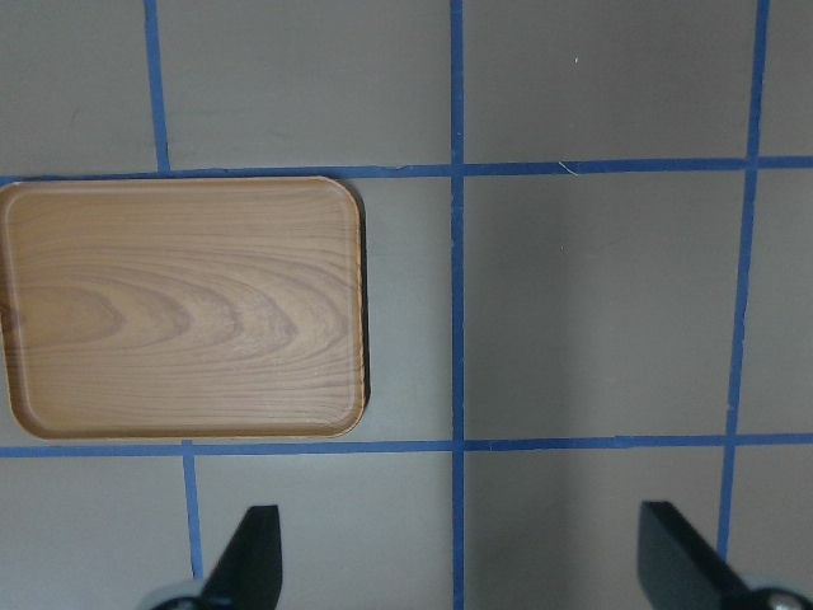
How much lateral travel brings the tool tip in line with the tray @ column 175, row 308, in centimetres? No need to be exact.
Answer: Just about 22 centimetres to the left.
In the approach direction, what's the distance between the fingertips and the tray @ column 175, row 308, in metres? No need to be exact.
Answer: 0.35 metres ahead.
